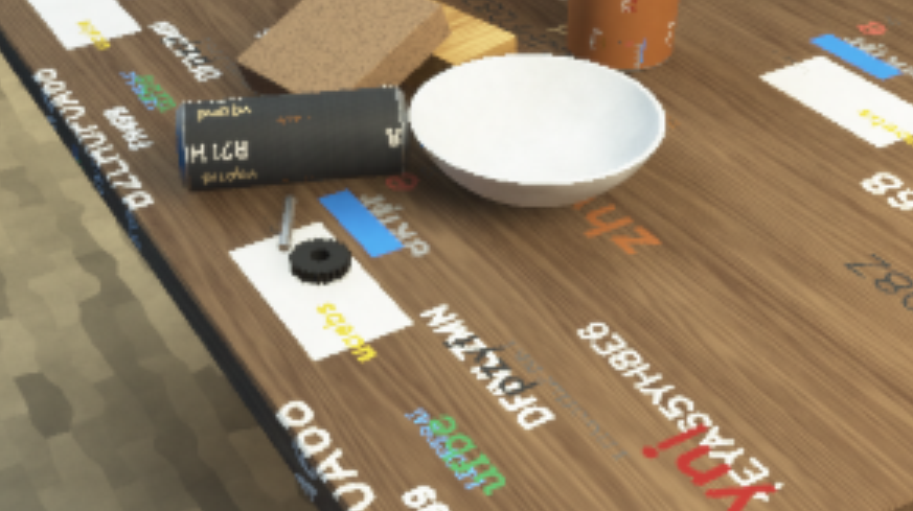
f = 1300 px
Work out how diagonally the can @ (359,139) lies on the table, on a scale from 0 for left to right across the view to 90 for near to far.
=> approx. 10°
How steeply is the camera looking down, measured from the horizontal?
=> approx. 37°
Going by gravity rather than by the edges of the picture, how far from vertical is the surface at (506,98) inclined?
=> approx. 41°
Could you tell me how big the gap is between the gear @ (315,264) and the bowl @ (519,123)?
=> approx. 7.1 centimetres
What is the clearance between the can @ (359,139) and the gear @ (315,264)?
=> approx. 5.2 centimetres
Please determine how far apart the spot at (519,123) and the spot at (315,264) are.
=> approx. 19.0 centimetres
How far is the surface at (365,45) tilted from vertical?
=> approx. 68°
